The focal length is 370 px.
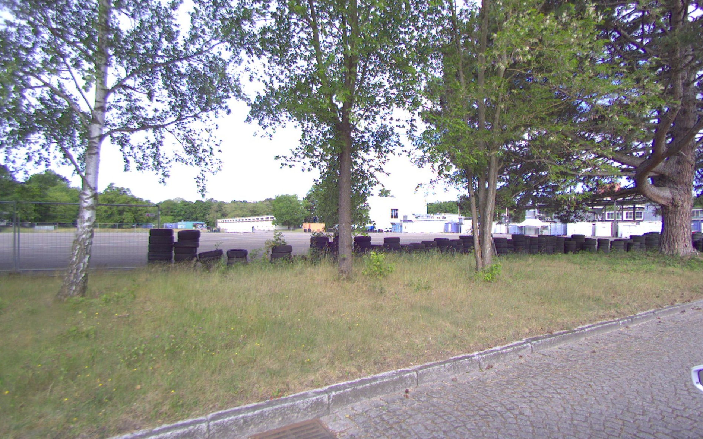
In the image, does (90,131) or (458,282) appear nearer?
(90,131)

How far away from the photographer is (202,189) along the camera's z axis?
329 inches

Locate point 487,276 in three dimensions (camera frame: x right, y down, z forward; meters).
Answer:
(3.14, 1.25, 8.40)

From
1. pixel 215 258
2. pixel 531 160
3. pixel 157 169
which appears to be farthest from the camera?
pixel 531 160

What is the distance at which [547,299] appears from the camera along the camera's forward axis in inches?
250

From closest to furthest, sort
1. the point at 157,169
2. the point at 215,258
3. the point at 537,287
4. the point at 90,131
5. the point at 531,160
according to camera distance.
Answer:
the point at 90,131, the point at 537,287, the point at 157,169, the point at 215,258, the point at 531,160

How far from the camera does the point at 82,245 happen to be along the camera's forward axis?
19.6 feet

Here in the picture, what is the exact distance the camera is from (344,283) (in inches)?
277

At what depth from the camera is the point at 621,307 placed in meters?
6.55

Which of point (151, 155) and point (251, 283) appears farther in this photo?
point (151, 155)

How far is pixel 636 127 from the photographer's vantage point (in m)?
7.36

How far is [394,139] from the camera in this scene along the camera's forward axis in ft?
28.0

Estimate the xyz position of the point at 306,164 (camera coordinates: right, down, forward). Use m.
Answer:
(-1.00, -1.17, 8.10)

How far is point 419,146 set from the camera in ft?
23.0

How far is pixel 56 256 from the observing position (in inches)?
561

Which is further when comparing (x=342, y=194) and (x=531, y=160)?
(x=531, y=160)

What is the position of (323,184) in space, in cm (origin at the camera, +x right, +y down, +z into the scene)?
(-76, -92, 995)

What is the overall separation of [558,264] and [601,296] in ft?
14.1

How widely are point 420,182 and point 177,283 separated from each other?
6206 millimetres

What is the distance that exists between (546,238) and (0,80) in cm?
2167

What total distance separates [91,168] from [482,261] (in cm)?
798

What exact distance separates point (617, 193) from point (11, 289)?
2094cm

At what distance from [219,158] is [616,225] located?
268 ft
